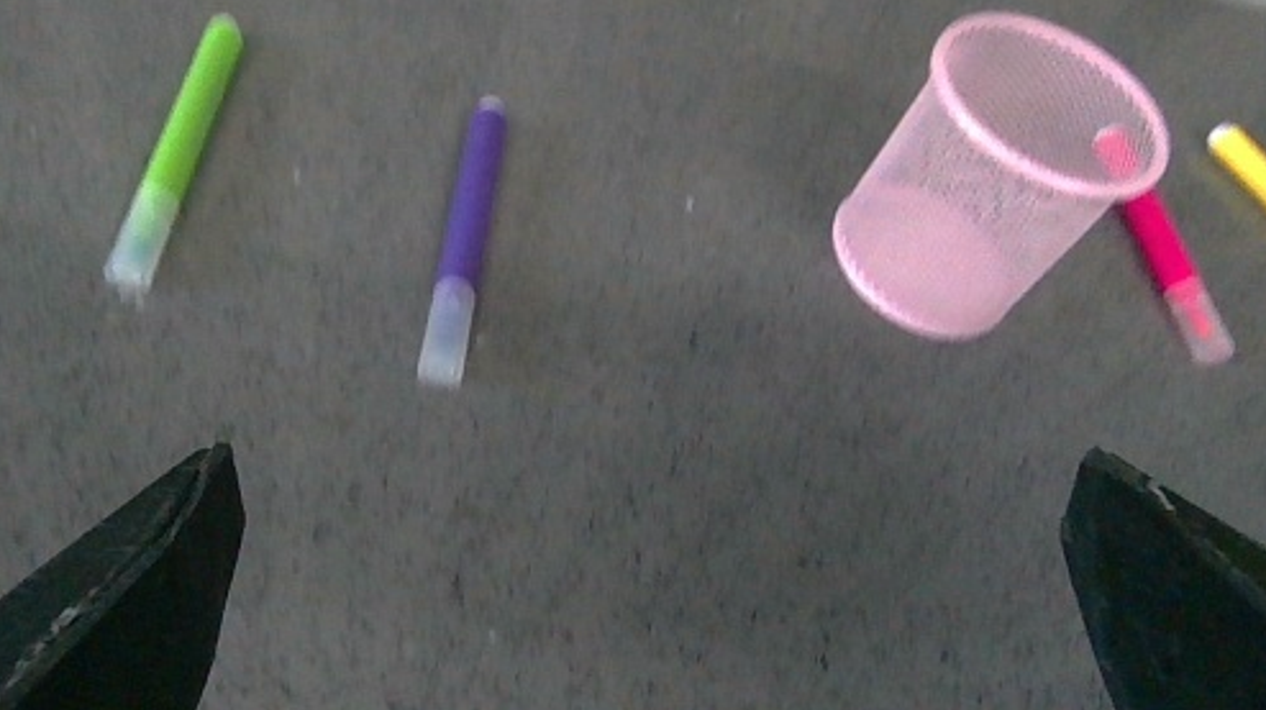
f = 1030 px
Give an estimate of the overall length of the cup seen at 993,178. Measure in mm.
Measured end to end, the cup seen at 993,178 is approximately 129 millimeters.
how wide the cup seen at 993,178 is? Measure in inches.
The cup seen at 993,178 is roughly 3.0 inches across.
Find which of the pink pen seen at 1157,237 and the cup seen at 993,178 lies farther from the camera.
Between the pink pen seen at 1157,237 and the cup seen at 993,178, the object deeper in the scene is the pink pen.
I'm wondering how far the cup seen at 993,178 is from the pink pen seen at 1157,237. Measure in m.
The vector from the pink pen seen at 1157,237 to the cup seen at 993,178 has a length of 0.181 meters.
